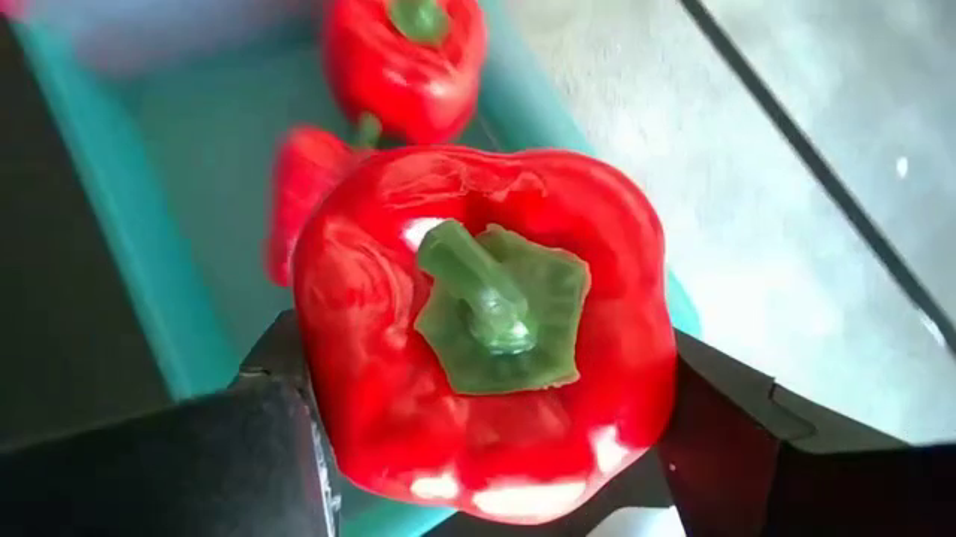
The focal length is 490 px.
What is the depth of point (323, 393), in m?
0.08
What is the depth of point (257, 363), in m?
0.08
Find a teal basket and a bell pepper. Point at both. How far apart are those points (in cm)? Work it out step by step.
Teal basket: pixel (174, 126), depth ≈ 24.8 cm
Bell pepper: pixel (480, 255), depth ≈ 8.0 cm
Offset across the image ≈ 17.3 cm
Depth offset = 24.8 - 8.0 = 16.8 cm
Straight-line distance = √(offset across the image² + depth offset²) = √(17.3² + 16.8²) = 24.1 cm
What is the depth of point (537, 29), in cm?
134.0
